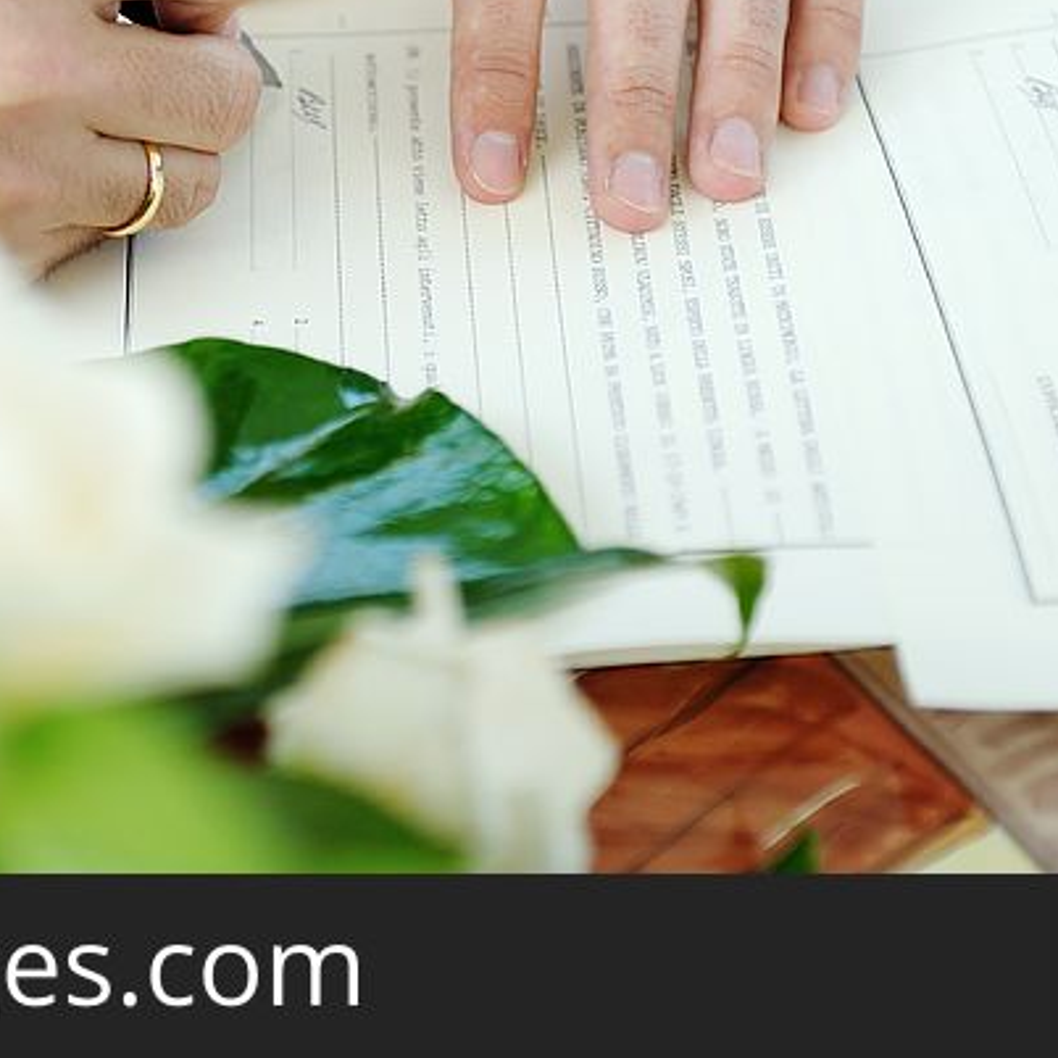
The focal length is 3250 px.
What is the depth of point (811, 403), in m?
0.620
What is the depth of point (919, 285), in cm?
64.5
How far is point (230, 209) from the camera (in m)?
0.680
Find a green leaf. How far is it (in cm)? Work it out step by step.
Position in the image: (382, 482)
Edge pixels: (172, 351), (635, 561)
Size in pixels = √((635 - 172)² + (561 - 351)²) = 508 px
Actual size ≈ 8.6 cm
Depth = focal length × actual size / size in pixels = 3250 × 8.6 / 508 = 55.0 cm
